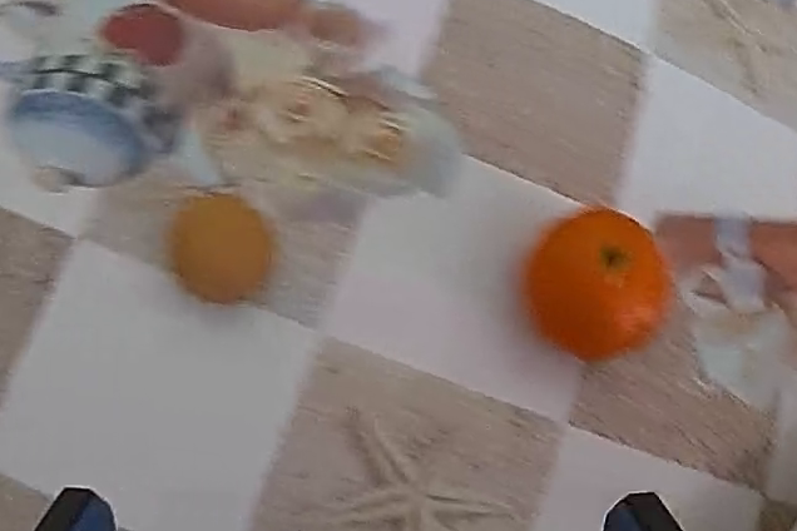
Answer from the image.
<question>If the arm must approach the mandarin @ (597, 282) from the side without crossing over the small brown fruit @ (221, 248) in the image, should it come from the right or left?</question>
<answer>right</answer>
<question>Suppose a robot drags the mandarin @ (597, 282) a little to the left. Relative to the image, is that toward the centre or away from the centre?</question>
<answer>toward the centre</answer>
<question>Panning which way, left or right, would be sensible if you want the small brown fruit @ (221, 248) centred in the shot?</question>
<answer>left</answer>
